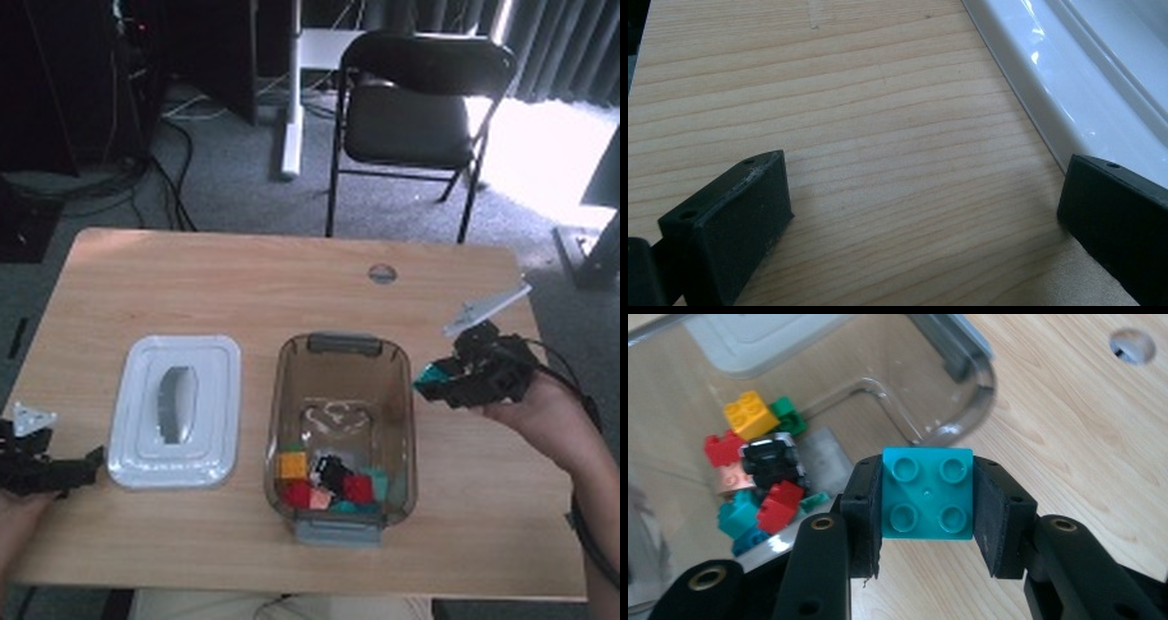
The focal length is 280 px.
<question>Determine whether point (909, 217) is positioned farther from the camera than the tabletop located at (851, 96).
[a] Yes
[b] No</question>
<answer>[b] No</answer>
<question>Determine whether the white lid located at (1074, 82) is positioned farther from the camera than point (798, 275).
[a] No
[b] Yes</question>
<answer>[b] Yes</answer>
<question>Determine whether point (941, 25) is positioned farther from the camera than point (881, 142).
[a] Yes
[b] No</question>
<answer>[a] Yes</answer>
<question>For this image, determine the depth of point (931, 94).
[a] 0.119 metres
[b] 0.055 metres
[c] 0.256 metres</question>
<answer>[a] 0.119 metres</answer>
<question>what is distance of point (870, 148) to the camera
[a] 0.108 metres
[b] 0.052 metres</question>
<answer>[a] 0.108 metres</answer>
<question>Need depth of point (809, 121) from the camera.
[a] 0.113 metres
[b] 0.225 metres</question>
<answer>[a] 0.113 metres</answer>
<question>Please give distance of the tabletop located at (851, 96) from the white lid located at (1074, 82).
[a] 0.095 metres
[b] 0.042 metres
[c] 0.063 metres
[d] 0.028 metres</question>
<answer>[a] 0.095 metres</answer>
